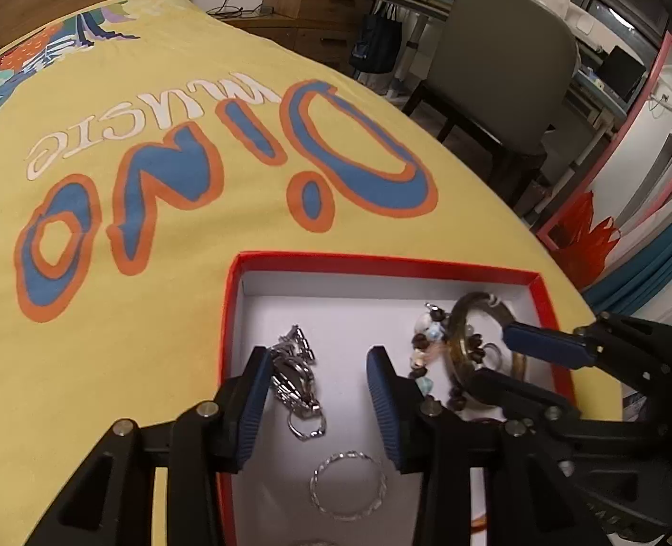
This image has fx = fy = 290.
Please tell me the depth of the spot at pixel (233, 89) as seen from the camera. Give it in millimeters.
265 millimeters.
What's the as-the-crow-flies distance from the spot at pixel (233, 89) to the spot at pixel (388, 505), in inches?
15.2 inches.
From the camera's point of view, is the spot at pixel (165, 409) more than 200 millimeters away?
No.
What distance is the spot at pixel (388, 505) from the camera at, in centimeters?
11.5 centimeters.
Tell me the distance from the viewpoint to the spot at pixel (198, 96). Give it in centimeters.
24.6 centimeters.
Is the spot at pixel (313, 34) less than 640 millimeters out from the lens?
No.
